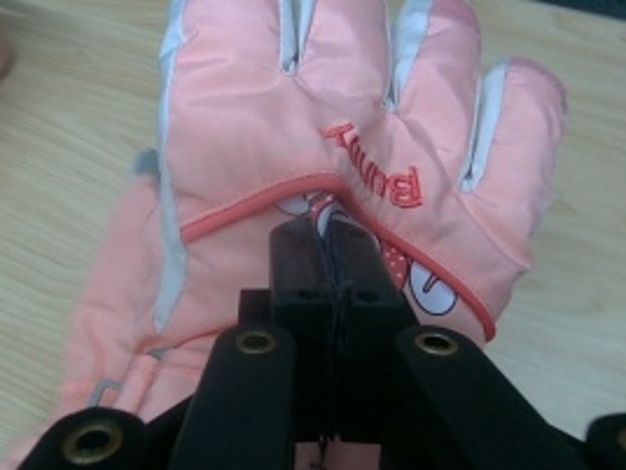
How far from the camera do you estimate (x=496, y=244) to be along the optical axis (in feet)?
0.471

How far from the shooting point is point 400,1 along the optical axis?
1.386 ft

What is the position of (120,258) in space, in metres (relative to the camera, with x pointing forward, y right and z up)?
(0.279, -0.109, -0.013)

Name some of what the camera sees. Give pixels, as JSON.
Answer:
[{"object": "glove", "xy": [321, 101]}]

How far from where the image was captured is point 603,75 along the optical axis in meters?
0.382

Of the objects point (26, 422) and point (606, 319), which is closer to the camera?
point (26, 422)

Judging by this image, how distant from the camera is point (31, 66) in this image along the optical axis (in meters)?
0.365

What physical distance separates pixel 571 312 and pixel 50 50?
1.306 feet

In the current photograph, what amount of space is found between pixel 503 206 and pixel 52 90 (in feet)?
1.091

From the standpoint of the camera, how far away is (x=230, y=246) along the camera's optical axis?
134 mm

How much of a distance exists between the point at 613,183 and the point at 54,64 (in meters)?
0.394

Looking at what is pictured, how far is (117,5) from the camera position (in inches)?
15.92

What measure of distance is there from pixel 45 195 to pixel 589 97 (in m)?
0.373

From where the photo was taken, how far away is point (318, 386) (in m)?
0.082

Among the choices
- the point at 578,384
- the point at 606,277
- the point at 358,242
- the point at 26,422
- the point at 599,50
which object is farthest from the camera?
the point at 599,50

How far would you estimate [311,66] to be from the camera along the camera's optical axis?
14.3 cm

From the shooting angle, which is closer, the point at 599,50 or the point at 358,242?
the point at 358,242

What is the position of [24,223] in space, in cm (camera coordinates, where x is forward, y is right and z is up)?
(29.7, -17.8, 0.7)
